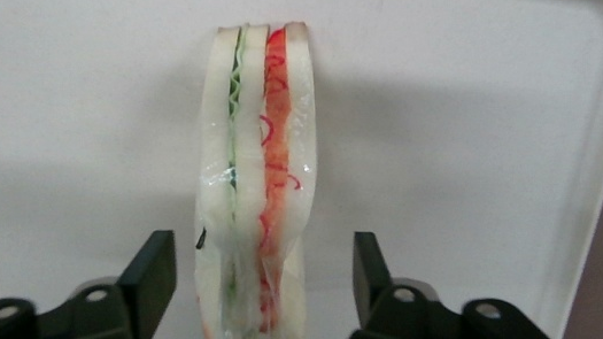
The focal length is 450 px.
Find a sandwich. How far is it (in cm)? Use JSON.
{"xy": [257, 180], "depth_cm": 17.2}
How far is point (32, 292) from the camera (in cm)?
25.4
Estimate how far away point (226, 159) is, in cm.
17.4
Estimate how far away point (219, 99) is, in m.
0.181
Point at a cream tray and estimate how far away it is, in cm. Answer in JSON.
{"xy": [54, 53], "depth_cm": 22.5}
